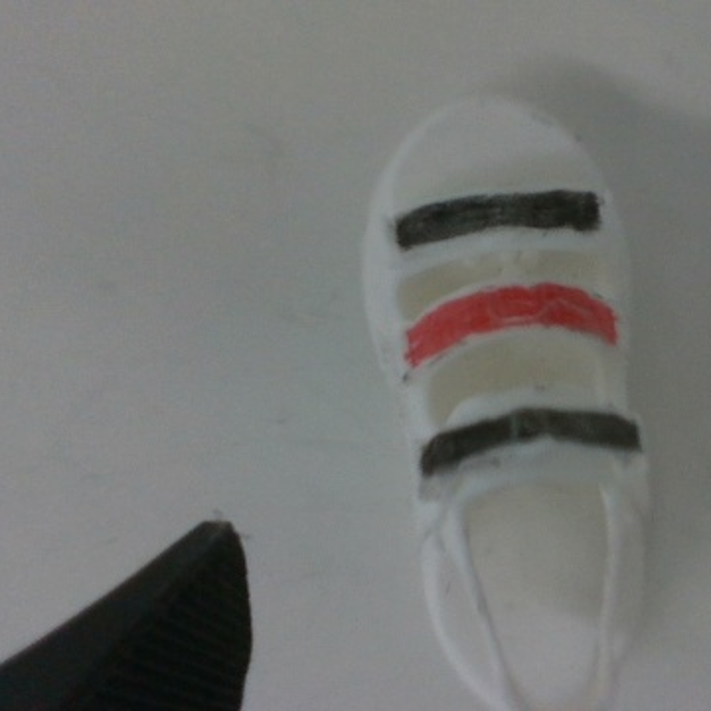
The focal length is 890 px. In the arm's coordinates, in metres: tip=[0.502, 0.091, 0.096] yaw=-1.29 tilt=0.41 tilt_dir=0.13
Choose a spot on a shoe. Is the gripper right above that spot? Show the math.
Shoe: at (512, 417)
Where the gripper would land: (480, 533)
Offset right in the image ≈ 0.006 m
Offset up in the image ≈ 0.024 m
Image right, in the arm's axes = (cos(yaw), sin(yaw)) = (cos(-1.29), sin(-1.29)) = (0.277, -0.961)
Image up, in the arm's axes = (-sin(yaw), cos(yaw)) = (0.961, 0.277)
Move = offset right × image right + offset up × image up = 0.006 × (0.277, -0.961) + 0.024 × (0.961, 0.277) = (0.025, 0.001) m
Goal = tip + move = (0.502, 0.091) + (0.025, 0.001) = (0.527, 0.092) m
Distance to move = √(0.025² + 0.001²) = 0.025 m
Lined up (within 0.02 m)? 0.025 ≥ 0.02, so no
